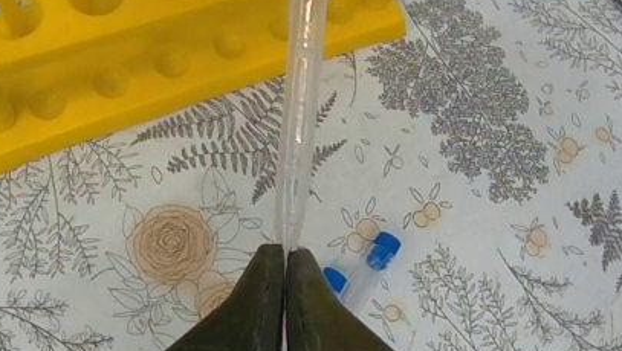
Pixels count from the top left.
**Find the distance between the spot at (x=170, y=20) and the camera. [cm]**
~25.6 cm

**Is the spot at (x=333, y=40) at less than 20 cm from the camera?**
no

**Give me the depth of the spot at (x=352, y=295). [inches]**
~12.8 in

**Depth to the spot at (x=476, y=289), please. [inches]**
~13.4 in

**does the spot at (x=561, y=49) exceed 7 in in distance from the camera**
yes

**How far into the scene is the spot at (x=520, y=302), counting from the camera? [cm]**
~34.4 cm

